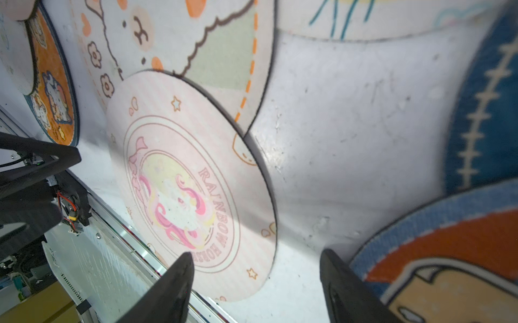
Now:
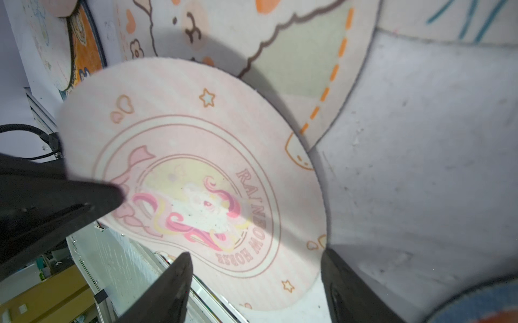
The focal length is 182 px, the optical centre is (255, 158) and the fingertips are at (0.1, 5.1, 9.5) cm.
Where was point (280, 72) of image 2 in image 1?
[213, 69]
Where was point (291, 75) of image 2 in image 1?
[221, 70]
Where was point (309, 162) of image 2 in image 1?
[252, 158]
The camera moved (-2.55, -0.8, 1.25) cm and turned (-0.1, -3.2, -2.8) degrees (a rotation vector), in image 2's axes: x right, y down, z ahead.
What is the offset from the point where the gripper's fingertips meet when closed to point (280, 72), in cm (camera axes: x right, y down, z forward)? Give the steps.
In image 1: (213, 69)
Lens distortion: small
Corrected for the turn = (213, 69) rotated by (0.1, 3.2, 2.8) degrees = (228, 68)
Shift in x = 228 − 280 = -52 px
Pixels from centre = 228 − 255 = -27 px
Depth = (focal length × move right − pixels from centre × move ahead) / shift = (182 × (-2.55) − (-27) × 1.25) / (-52) = (-464.1 − (-33.75)) / (-52) = -430.35 / (-52) = 8.3 cm
Right of the camera ≈ 1.1 cm
Down from the camera ≈ -3.7 cm
Offset = (right, down, depth) − fingertips = (1.1, -3.7, 8.3) − (0.1, 5.1, 9.5) = (1.0, -8.8, -1.2) cm
Would the fingertips close on that exact spot? no
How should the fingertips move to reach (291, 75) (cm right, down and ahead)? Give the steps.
In image 1: (221, 70)
Lens distortion: small
Corrected for the turn = (221, 70) rotated by (0.1, 3.2, 2.8) degrees = (236, 69)
Shift in x = 236 − 291 = -55 px
Pixels from centre = 236 − 255 = -19 px
Depth = (focal length × move right − pixels from centre × move ahead) / shift = (182 × (-2.55) − (-19) × 1.25) / (-55) = (-464.1 − (-23.75)) / (-55) = -440.35 / (-55) = 8.0 cm
Right of the camera ≈ 1.6 cm
Down from the camera ≈ -3.4 cm
Offset = (right, down, depth) − fingertips = (1.6, -3.4, 8.0) − (0.1, 5.1, 9.5) = (1.5, -8.5, -1.5) cm
Would the fingertips close on that exact spot? no
